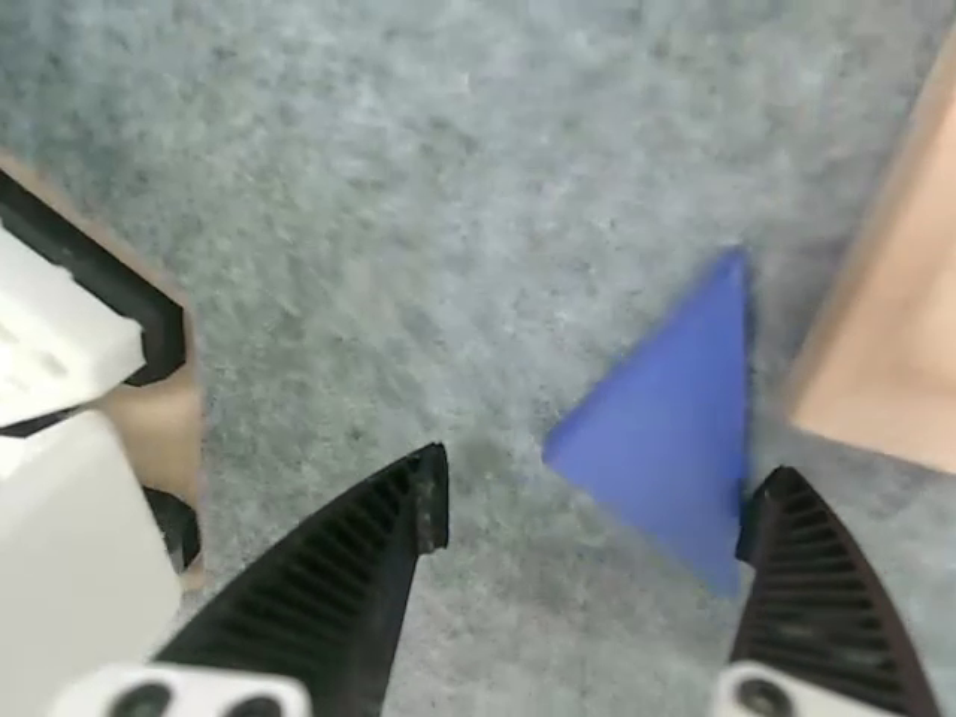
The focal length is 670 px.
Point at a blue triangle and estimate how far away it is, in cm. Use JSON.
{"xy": [652, 444], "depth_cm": 12.0}
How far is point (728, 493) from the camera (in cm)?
12.2
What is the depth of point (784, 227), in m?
0.10
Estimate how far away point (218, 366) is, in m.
0.13
